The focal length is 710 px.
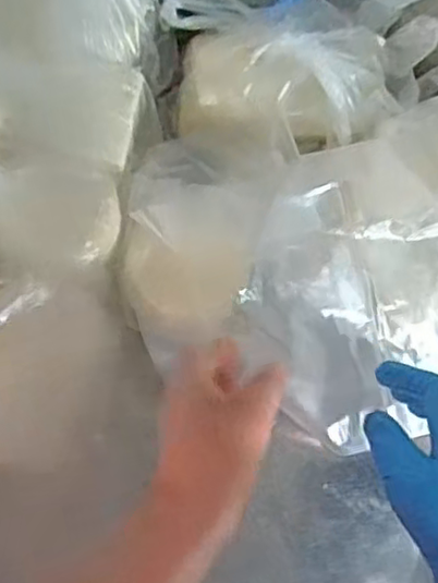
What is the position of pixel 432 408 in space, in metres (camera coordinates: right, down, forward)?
(0.126, 0.071, 0.422)

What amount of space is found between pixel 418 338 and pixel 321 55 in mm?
217

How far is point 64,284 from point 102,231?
4.6cm

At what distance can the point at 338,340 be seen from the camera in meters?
0.506

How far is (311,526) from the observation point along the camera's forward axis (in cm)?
50.2

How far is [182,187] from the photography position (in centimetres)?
52.7

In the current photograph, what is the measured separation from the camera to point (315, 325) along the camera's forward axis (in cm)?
50.0

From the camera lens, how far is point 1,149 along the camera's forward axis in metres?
0.516

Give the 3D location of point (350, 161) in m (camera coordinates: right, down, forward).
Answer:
(0.090, -0.086, 0.524)

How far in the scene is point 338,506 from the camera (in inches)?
19.92

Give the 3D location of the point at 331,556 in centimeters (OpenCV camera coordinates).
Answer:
(8.3, 19.3, 49.6)

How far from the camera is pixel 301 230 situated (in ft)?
1.629

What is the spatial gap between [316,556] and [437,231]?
0.810ft

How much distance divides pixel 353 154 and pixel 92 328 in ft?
0.727

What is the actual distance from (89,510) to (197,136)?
0.293m

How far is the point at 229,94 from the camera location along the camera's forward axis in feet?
1.862

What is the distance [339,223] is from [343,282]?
0.041 m

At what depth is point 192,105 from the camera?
0.573 metres
